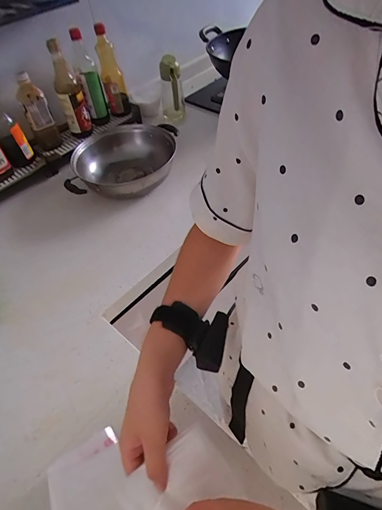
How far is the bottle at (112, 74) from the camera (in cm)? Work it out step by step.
Opposite edges: (96, 22), (123, 115)
True size ≈ 26.9 cm
Size in pixels = √((123 − 96)² + (115 − 22)²) = 97 px
Focal length ≈ 320 px
Distance = focal length × true size / size in pixels = 320 × 26.9 / 97 = 88.7 cm
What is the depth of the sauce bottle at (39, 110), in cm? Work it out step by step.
Opposite edges: (19, 71), (54, 149)
True size ≈ 21.6 cm
Size in pixels = √((54 − 19)² + (149 − 71)²) = 85 px
Distance = focal length × true size / size in pixels = 320 × 21.6 / 85 = 81.3 cm
